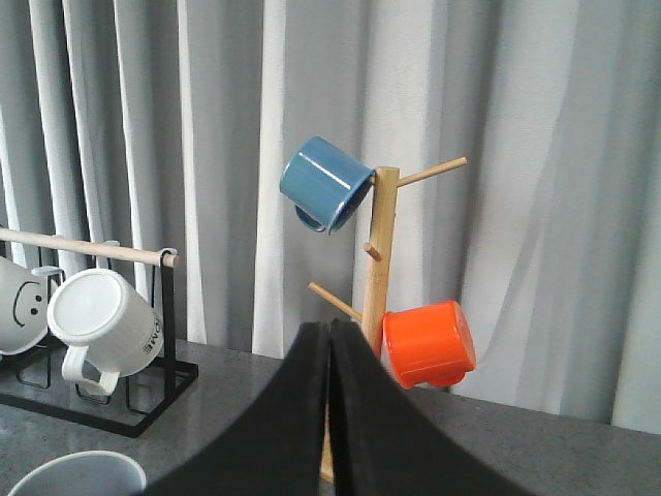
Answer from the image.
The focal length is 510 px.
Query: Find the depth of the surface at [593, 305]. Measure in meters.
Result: 0.584 m
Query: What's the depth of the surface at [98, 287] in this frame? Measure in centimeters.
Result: 49.9 cm
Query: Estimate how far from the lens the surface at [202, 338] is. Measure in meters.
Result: 0.732 m
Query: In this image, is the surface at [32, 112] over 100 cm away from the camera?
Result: no
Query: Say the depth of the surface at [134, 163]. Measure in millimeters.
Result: 677 mm
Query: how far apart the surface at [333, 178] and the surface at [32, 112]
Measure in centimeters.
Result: 52.9 cm
